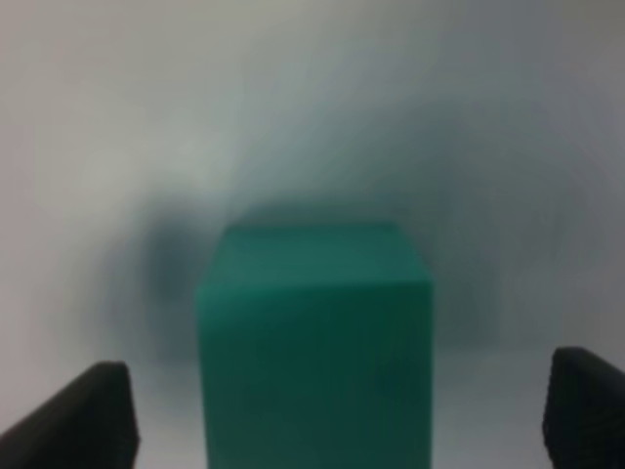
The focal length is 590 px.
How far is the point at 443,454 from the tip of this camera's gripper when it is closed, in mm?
46

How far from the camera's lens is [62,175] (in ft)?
0.416

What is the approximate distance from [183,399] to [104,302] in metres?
0.029

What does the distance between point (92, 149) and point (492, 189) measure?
3.42 inches

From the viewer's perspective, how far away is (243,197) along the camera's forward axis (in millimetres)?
130

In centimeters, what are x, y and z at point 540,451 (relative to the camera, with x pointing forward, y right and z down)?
(15.0, 5.6, 5.4)

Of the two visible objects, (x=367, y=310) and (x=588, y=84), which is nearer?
(x=367, y=310)

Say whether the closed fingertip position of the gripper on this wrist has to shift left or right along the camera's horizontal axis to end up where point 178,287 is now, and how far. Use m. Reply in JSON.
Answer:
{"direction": "left", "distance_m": 0.033}

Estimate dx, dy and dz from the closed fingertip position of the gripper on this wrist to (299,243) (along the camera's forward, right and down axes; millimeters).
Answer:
(5, -6, -28)

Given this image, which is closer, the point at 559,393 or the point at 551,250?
the point at 559,393

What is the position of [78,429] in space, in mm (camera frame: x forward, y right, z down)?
(92, -36, 30)

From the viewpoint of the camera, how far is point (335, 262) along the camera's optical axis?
0.113m

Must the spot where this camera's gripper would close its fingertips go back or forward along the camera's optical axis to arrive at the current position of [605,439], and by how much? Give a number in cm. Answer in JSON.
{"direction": "back", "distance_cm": 2.6}

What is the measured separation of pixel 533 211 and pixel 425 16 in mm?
49

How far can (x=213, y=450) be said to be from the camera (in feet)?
0.345

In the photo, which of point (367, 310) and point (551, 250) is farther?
point (551, 250)

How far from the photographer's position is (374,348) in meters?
0.104

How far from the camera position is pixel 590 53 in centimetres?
12.7

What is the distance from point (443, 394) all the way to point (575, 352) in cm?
3.8

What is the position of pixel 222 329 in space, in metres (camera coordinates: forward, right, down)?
(0.102, -0.016, 0.016)

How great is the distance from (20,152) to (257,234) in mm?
52

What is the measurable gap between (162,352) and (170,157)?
44 mm

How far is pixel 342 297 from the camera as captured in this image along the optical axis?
4.01 inches

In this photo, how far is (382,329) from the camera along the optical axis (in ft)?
0.339

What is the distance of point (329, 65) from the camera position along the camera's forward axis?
125mm
